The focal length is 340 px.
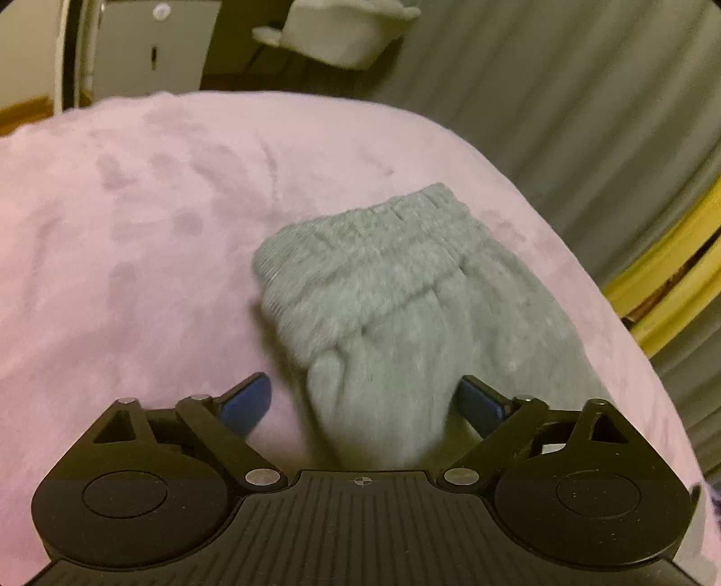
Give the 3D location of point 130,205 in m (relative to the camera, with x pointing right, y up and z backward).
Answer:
(-0.131, 0.058, -0.146)

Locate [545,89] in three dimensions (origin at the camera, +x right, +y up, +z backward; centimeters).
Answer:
(58.2, 70.9, -78.5)

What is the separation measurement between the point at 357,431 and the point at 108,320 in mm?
115

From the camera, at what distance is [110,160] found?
15.4cm

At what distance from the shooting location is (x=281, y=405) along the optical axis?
0.131 m

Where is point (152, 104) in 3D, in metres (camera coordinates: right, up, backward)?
(-0.182, 0.176, -0.203)

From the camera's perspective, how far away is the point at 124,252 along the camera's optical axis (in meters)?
0.132

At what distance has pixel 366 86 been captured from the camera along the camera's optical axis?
47.73 inches

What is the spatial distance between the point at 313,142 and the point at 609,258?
1017 millimetres

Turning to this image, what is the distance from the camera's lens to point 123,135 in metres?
0.170

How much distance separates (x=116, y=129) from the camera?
0.556ft

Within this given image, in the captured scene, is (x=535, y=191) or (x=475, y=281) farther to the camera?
(x=535, y=191)

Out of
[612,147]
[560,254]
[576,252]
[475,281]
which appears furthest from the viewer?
[576,252]

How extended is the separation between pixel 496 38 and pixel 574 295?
1.054 m

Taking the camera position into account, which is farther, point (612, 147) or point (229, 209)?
point (612, 147)

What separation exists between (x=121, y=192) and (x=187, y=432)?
0.505 ft

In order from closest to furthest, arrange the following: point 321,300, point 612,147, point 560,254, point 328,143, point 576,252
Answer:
point 321,300 → point 328,143 → point 560,254 → point 612,147 → point 576,252

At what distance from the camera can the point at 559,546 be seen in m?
0.039

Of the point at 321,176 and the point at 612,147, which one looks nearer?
the point at 321,176

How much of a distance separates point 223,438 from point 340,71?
5.075ft

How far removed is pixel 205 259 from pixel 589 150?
110.2 cm

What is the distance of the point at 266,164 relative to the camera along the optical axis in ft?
0.710

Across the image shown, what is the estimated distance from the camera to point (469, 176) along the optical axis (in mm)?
372
